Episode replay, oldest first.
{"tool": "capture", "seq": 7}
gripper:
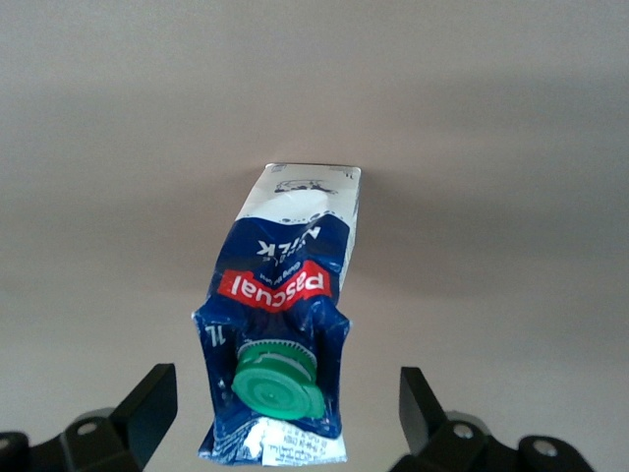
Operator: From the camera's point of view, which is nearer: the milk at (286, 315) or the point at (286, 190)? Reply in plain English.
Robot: Closer: the milk at (286, 315)
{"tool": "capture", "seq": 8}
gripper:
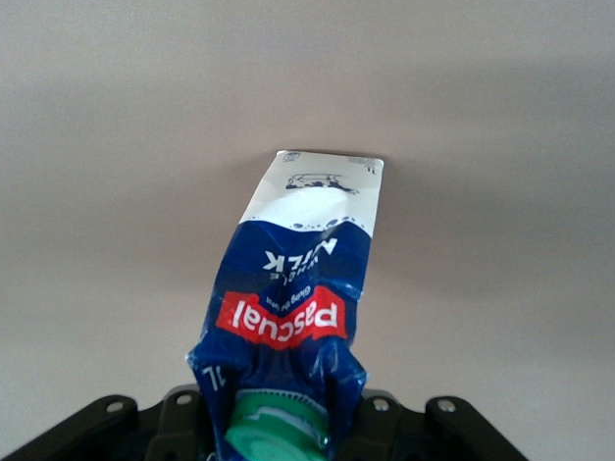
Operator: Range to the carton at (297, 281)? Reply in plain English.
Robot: Around 5.7 in.
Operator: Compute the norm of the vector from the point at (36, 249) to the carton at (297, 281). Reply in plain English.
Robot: That's roughly 12.3 in.
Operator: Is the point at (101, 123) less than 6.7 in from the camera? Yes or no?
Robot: no
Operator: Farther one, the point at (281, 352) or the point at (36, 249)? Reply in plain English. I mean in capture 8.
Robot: It's the point at (36, 249).
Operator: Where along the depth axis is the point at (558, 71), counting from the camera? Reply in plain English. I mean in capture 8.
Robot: Maybe 9.3 in.
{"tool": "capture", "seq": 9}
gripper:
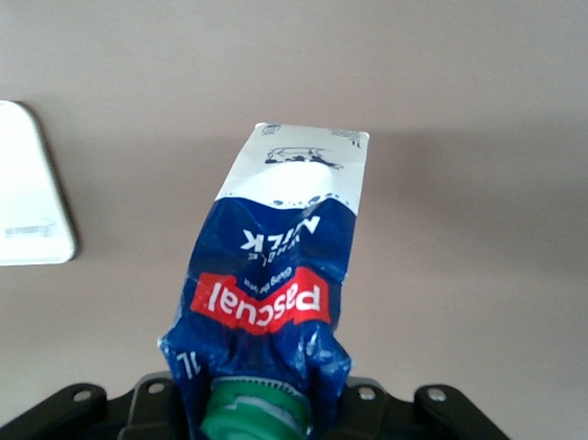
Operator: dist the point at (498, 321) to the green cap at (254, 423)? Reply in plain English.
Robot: Roughly 17.2 in in a straight line.
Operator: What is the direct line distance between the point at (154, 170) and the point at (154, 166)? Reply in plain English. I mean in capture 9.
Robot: Just about 0.2 in.
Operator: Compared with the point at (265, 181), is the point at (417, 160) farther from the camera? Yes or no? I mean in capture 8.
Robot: yes
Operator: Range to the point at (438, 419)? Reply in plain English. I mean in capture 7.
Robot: The camera is 4.5 in from the point at (438, 419).
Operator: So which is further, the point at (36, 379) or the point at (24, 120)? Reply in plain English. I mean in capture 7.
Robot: The more distant is the point at (36, 379).
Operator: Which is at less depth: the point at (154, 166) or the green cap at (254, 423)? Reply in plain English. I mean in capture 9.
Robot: That would be the green cap at (254, 423).
